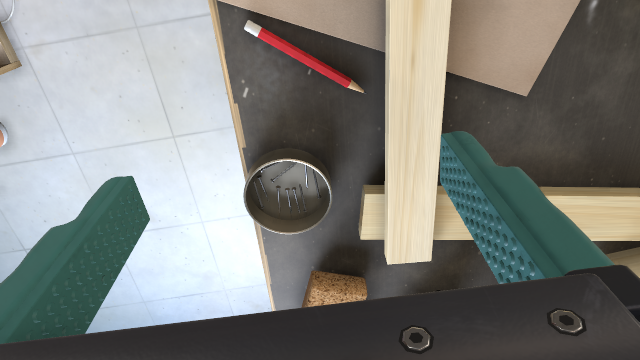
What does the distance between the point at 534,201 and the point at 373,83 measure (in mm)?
275

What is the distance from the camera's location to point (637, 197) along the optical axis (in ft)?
1.343

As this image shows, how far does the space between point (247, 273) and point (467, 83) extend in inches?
58.59

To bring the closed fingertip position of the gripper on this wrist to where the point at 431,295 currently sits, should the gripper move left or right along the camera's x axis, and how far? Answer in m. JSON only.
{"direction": "right", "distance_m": 0.029}

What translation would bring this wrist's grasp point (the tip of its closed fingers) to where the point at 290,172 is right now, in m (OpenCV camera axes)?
(-0.017, -0.007, 0.248)

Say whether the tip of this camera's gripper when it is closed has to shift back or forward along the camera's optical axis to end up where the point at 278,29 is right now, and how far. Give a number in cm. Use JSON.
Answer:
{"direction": "forward", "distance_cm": 18.5}

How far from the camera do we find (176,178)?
147.8cm

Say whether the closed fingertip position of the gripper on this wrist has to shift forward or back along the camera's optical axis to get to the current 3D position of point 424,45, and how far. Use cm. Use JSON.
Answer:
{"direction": "forward", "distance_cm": 16.0}

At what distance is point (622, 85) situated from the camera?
1.216ft

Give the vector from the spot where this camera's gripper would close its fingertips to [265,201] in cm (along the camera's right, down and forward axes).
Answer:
(-4.4, 2.2, 26.3)

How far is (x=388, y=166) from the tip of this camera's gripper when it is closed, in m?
0.223

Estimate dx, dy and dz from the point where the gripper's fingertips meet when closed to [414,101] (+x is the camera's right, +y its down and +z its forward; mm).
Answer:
(88, -63, 182)

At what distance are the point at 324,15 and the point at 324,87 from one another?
6.0 centimetres

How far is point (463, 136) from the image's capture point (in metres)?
0.139

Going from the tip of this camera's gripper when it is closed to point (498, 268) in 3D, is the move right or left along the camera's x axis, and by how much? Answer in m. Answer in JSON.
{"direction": "right", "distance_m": 0.058}

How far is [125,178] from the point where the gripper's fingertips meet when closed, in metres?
0.058

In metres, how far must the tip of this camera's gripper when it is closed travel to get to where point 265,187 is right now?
0.259

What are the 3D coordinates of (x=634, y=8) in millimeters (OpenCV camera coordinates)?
(258, -141, 338)

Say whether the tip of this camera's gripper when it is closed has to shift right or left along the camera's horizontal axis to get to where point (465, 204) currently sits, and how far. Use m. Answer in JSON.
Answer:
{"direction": "right", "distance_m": 0.056}

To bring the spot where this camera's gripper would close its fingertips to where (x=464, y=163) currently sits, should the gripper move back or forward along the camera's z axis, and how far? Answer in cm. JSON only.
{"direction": "back", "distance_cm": 2.8}
